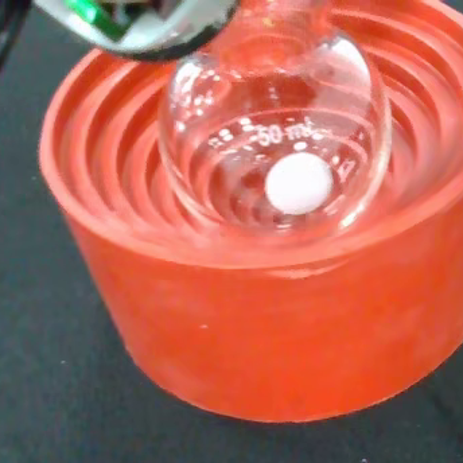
- The small white pellet: how wide?
- 1.3 cm.
- distance camera the round-bottom flask
- 15.6 cm.
- What depth would a depth sensor at the camera report for the red ribbed stand?
- 14.5 cm.
- Say how far the round-bottom flask at (277, 128) is from the red ribbed stand at (280, 290).
- 3.3 cm.
